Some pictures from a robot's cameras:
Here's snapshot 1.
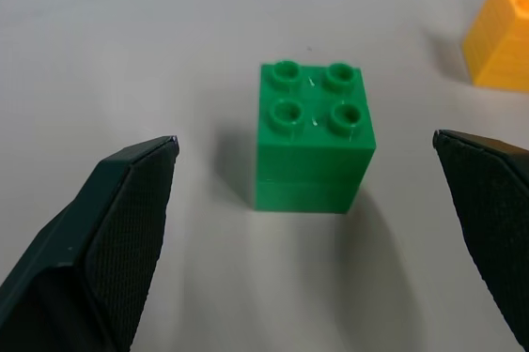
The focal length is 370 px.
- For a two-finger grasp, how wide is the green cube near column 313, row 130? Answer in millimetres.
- 32 mm.
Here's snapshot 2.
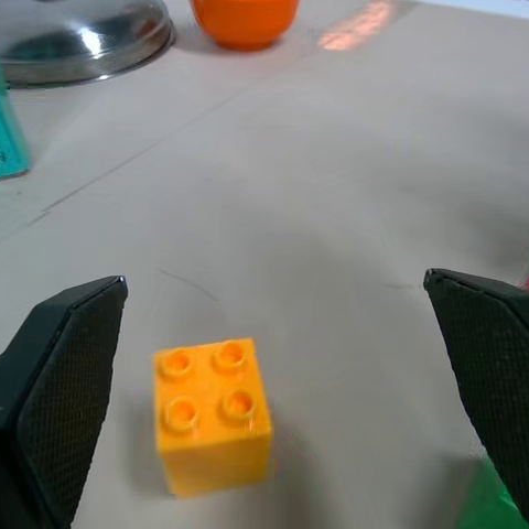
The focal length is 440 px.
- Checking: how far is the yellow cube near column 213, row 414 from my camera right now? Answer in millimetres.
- 119 mm.
